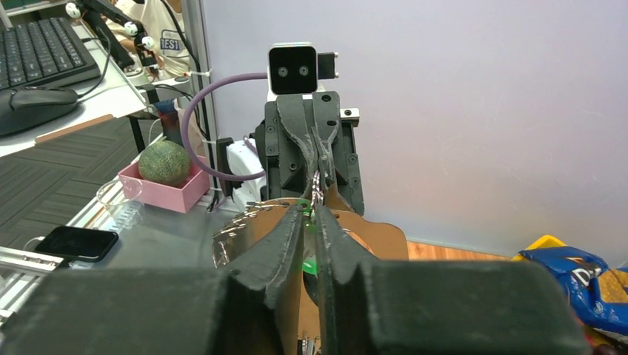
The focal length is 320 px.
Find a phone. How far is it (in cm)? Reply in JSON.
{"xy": [84, 244], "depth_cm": 66.4}
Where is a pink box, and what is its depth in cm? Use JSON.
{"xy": [175, 199], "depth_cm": 73.5}
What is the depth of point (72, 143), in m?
2.33
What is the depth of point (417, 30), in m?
0.54
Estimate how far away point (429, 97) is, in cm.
59.7
